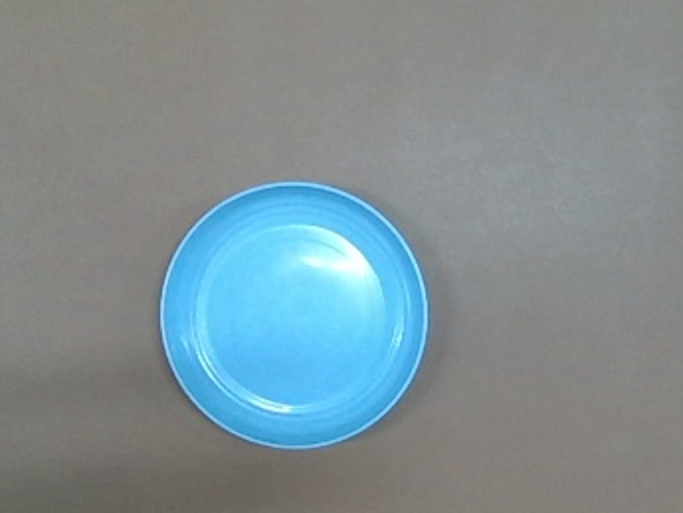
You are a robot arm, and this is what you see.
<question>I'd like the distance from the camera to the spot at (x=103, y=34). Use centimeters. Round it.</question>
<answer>roughly 59 cm</answer>
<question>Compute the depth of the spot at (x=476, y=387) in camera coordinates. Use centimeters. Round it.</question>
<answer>roughly 59 cm</answer>
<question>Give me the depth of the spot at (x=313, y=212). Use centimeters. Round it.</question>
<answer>roughly 58 cm</answer>
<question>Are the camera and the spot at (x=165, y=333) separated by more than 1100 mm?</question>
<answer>no</answer>
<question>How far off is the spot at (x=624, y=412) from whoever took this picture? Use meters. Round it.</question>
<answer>roughly 0.58 m</answer>
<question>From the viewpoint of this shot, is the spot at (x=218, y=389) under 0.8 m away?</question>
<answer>yes</answer>
